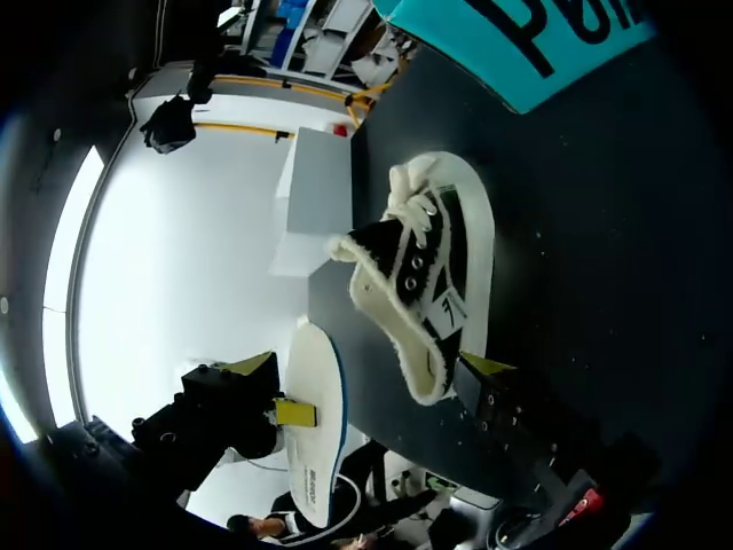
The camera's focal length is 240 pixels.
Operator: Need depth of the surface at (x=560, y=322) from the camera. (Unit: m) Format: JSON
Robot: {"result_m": 0.14}
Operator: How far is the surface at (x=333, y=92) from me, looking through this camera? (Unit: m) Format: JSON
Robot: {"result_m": 1.85}
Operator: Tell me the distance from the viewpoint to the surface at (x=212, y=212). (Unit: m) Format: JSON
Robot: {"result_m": 1.42}
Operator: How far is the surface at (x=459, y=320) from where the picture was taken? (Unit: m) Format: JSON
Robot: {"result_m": 0.19}
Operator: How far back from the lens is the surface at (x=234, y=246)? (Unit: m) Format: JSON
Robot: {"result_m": 1.45}
